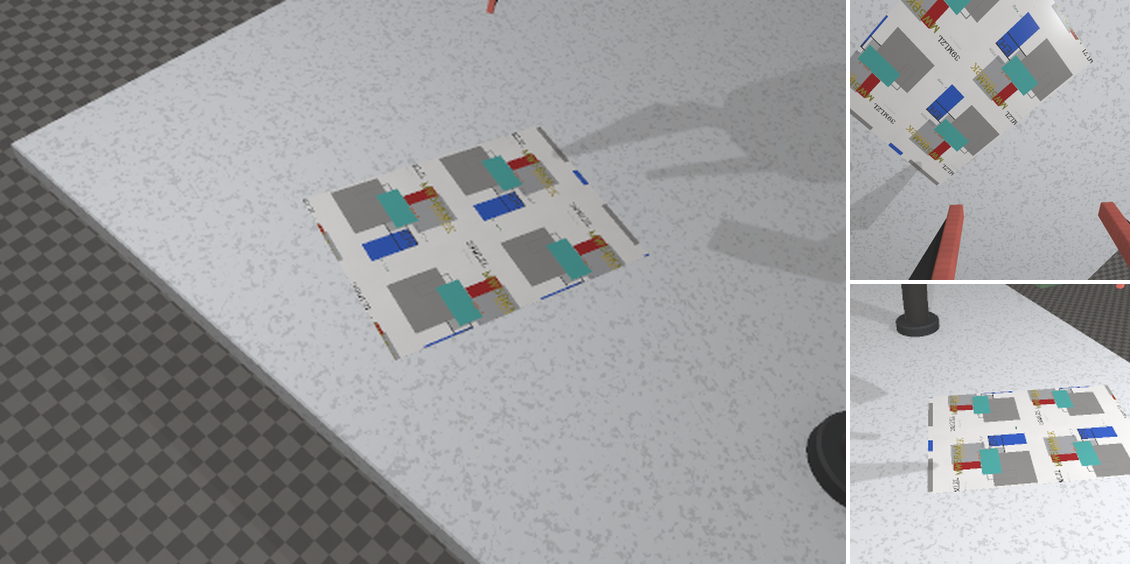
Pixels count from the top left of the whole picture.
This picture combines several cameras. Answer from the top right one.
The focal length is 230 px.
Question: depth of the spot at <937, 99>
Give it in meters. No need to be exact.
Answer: 0.32 m

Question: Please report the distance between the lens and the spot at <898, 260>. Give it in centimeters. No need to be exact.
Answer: 45 cm

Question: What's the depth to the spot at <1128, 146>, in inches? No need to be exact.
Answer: 14 in

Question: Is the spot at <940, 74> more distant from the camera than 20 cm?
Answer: Yep

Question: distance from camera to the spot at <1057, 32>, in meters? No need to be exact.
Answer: 0.28 m

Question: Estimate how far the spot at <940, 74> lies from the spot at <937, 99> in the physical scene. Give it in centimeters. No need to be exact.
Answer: 3 cm

